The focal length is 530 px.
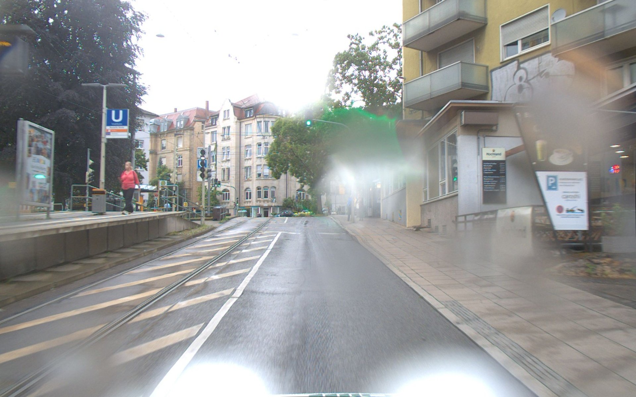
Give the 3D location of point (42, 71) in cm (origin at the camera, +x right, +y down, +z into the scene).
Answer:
(-1852, -778, 3533)

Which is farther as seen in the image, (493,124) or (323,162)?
(323,162)

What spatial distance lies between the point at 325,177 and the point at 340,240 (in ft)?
162

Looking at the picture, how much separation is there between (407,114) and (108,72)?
79.7ft

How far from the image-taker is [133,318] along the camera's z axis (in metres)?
6.17

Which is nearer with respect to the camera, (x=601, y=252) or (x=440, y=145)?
(x=601, y=252)

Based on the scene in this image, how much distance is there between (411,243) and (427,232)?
4.40 meters

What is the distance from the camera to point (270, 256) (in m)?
13.2

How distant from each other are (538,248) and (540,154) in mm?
1852

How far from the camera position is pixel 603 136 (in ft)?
47.8

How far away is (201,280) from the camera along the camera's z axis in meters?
9.17

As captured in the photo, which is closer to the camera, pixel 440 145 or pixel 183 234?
pixel 183 234

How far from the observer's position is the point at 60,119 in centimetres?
3575

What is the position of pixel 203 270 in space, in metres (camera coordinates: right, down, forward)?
(-2.29, 1.38, 10.26)

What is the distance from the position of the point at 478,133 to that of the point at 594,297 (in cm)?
1161

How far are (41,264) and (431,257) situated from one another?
8481mm

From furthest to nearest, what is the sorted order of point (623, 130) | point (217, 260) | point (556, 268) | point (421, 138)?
point (421, 138), point (623, 130), point (217, 260), point (556, 268)

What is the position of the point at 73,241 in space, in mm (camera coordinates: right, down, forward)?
(-5340, 947, 11421)

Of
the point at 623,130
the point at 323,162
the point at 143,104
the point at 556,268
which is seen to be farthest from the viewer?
the point at 323,162

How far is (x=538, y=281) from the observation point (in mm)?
8936

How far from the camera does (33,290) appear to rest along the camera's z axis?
7801 mm

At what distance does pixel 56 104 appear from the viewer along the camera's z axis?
35387 millimetres

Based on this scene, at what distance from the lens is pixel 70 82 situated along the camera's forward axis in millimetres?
37956
